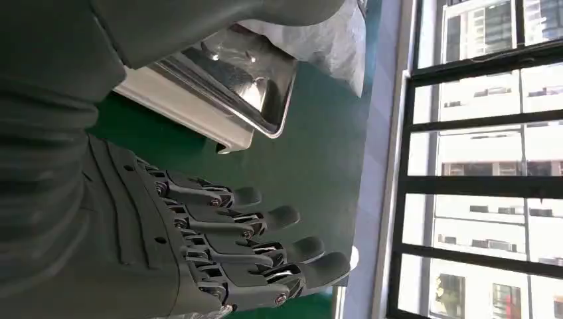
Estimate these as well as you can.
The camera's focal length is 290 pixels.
camera proximity point (x=415, y=49) vs the pan at (x=233, y=80): The pan at (x=233, y=80)
camera depth of point (x=514, y=145): 2.3m
nearer item, point (x=405, y=89) vs point (x=327, y=52): Point (x=327, y=52)
est. distance the pan at (x=233, y=80) to point (x=514, y=145): 2.9m
point (x=247, y=92) distance from lens: 0.3m
